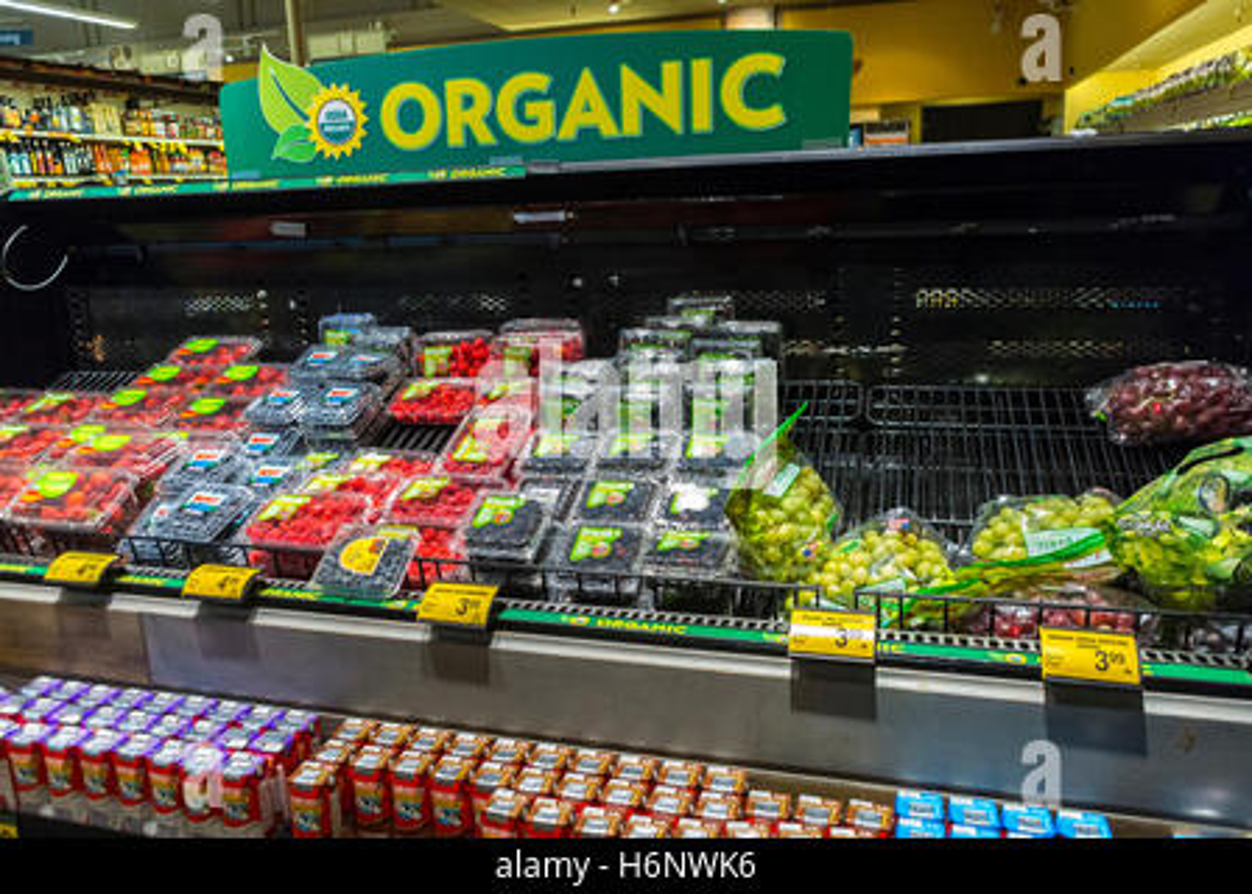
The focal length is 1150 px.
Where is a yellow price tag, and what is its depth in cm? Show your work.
Pixel: (1091, 657)
Endpoints: (1041, 649), (1138, 663)
Size in the image = √((1138 - 1041)² + (663 - 649)²) = 98 px
True size ≈ 11.3 cm
Distance from the camera = focal length × true size / size in the image = 1150 × 11.3 / 98 = 132.6 cm
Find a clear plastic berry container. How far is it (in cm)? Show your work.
Pixel: (300, 529)
Endpoints: (250, 551), (367, 498)
Size in the image = √((367 - 250)² + (551 - 498)²) = 128 px
True size ≈ 20.0 cm
Distance from the camera = focal length × true size / size in the image = 1150 × 20.0 / 128 = 179.7 cm
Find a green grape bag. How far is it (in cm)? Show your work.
Pixel: (781, 509)
Endpoints: (781, 426), (783, 582)
Size in the image = √((783 - 781)² + (582 - 426)²) = 156 px
True size ≈ 23.2 cm
Distance from the camera = focal length × true size / size in the image = 1150 × 23.2 / 156 = 171.0 cm
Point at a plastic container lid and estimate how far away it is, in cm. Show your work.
Pixel: (197, 515)
Endpoints: (132, 529), (255, 501)
Size in the image = √((255 - 132)² + (529 - 501)²) = 126 px
True size ≈ 20.1 cm
Distance from the camera = focal length × true size / size in the image = 1150 × 20.1 / 126 = 183.5 cm
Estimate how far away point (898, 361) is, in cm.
204.3
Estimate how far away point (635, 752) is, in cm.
153.9
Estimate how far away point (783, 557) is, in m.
1.672
